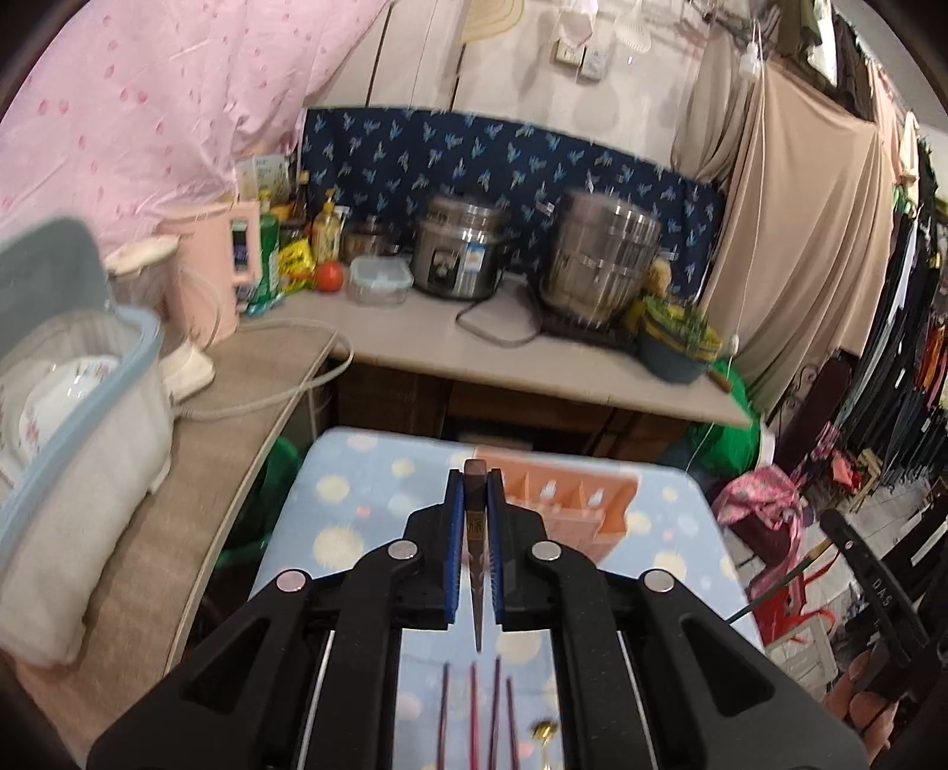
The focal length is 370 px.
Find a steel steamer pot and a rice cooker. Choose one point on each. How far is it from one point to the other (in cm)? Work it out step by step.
Steel steamer pot: at (605, 255), depth ≈ 77.5 cm
Rice cooker: at (463, 249), depth ≈ 85.2 cm
Gap in the image plane ≈ 33.4 cm
Depth gap = 85.2 − 77.5 = 7.7 cm
Distance = √(gap in the image plane² + depth gap²) = √(33.4² + 7.7²) = 34.3 cm
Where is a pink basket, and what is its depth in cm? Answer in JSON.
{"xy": [569, 498], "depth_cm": 39.8}
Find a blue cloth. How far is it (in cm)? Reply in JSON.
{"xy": [474, 154], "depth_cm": 95.4}
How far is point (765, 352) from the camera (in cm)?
111.5
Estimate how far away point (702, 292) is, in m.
1.066
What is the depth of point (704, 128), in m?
0.845
